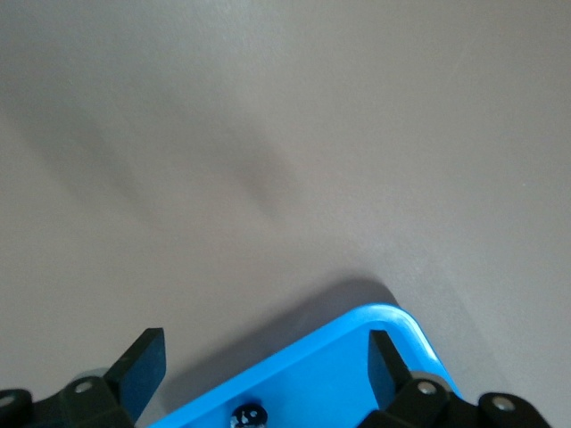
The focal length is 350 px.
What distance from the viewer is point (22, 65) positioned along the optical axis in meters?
0.244

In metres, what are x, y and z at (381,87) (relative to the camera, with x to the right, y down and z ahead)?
(0.067, -0.094, 0.250)

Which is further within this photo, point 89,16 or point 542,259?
point 542,259

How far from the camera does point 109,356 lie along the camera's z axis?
29.0 centimetres

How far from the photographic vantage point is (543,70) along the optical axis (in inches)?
9.79

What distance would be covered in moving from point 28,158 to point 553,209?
40.6cm

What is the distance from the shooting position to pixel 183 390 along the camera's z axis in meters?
0.298

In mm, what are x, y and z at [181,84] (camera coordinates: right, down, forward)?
(-77, -96, 248)

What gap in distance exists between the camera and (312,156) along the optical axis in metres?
0.259

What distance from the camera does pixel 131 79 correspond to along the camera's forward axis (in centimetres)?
24.7

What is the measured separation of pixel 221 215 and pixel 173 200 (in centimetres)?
3.8

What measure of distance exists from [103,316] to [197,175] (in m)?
0.142

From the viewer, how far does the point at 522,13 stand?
0.791 feet

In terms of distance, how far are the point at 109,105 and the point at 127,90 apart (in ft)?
0.057

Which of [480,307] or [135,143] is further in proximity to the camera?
[480,307]

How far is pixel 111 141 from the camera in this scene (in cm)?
25.5

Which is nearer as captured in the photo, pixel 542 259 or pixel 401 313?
pixel 401 313

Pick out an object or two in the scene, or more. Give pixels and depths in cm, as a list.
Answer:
- capacitor (248, 415): 28.2 cm
